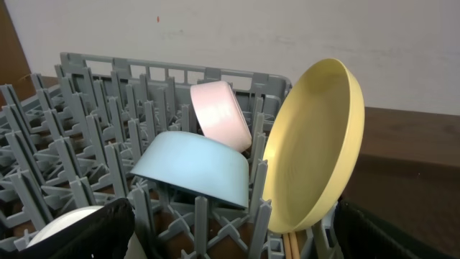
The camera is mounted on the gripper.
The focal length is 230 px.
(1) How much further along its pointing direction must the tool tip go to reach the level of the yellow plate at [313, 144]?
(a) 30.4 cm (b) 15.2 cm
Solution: (b)
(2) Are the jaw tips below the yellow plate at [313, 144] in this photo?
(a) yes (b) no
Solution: (a)
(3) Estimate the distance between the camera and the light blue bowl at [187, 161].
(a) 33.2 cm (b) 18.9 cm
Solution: (b)
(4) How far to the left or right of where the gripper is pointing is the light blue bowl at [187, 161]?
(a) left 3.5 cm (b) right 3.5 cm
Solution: (a)
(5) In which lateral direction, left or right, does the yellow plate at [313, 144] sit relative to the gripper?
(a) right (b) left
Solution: (a)
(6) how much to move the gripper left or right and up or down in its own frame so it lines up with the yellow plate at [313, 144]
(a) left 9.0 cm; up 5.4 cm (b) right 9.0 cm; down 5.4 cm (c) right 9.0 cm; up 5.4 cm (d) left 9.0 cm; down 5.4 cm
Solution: (b)
